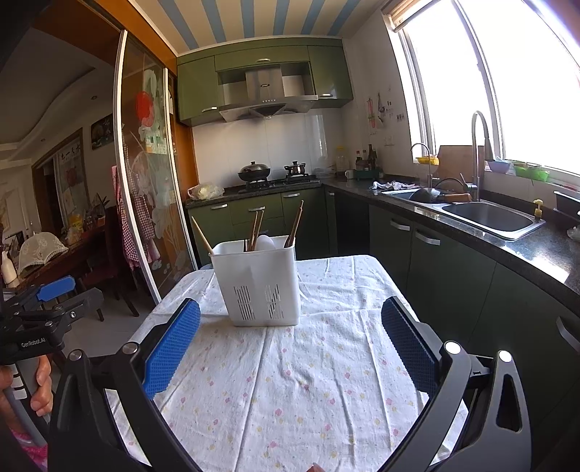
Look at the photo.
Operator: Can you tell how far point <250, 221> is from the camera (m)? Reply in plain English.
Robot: In camera coordinates, point <250, 221> has a depth of 2.004m.
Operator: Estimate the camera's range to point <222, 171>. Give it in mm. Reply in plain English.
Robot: In camera coordinates, point <222, 171> has a depth of 2342mm.
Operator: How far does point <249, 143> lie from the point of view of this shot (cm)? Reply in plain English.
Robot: Along the camera's viewing axis, point <249, 143> is 228.4cm out.
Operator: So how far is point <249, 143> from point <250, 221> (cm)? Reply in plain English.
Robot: Straight-line distance, point <249, 143> to point <250, 221>: 94.1cm.
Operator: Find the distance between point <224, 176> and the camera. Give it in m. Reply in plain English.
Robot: The camera is separated from point <224, 176> by 2.363m.
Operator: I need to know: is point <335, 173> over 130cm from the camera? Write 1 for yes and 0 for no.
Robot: 1
